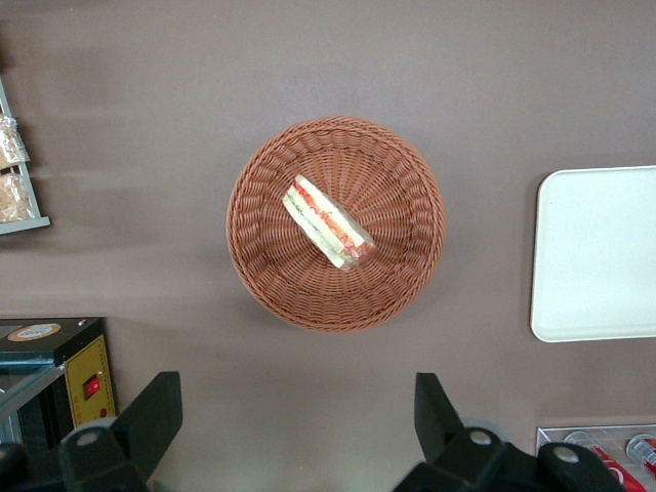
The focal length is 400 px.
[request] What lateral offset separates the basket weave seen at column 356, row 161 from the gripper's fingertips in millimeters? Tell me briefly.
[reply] 50 millimetres to the right, roughly.
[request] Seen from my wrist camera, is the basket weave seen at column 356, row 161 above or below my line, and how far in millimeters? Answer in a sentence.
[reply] I'd say 111 millimetres up.
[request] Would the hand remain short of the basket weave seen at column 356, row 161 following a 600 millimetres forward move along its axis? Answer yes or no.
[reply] no
